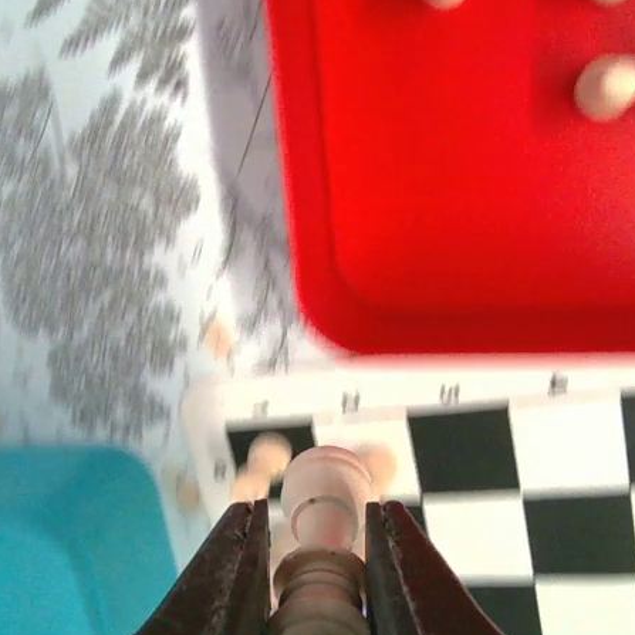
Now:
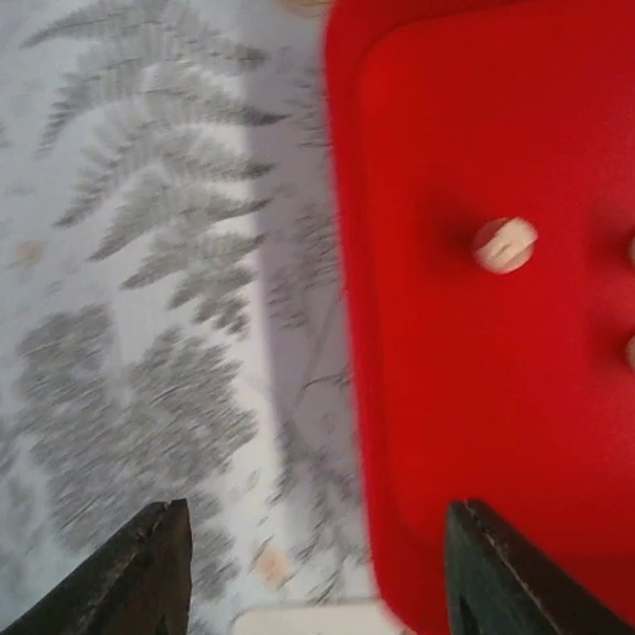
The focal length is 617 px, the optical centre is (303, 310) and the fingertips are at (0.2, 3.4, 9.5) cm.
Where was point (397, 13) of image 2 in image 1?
out of view
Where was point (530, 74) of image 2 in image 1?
out of view
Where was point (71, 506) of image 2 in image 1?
[24, 288]
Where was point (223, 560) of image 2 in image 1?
[172, 333]
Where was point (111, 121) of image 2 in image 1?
out of view
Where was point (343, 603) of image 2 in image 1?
[289, 371]
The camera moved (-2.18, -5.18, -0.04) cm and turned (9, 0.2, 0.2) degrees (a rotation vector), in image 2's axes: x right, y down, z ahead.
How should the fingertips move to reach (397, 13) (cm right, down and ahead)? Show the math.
In image 1: out of view, so can't triangulate
Depth: about 19.0 cm
Right of the camera = (x - centre x) * depth / focal length = (397 - 303) * 19.0 / 617 = 2.9 cm
Down from the camera = (y - centre y) * depth / focal length = (13 - 310) * 19.0 / 617 = -9.1 cm
Offset = (right, down, depth) - fingertips = (2.9, -9.1, 19.0) - (0.2, 3.4, 9.5) = (2.7, -12.5, 9.5) cm
Between the fingers? no
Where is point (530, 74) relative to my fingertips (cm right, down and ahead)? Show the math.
In image 1: out of view, so can't triangulate
Depth: about 19.6 cm
Right of the camera = (x - centre x) * depth / focal length = (530 - 303) * 19.6 / 617 = 7.2 cm
Down from the camera = (y - centre y) * depth / focal length = (74 - 310) * 19.6 / 617 = -7.5 cm
Offset = (right, down, depth) - fingertips = (7.2, -7.5, 19.6) - (0.2, 3.4, 9.5) = (7.0, -10.9, 10.1) cm
Between the fingers? no
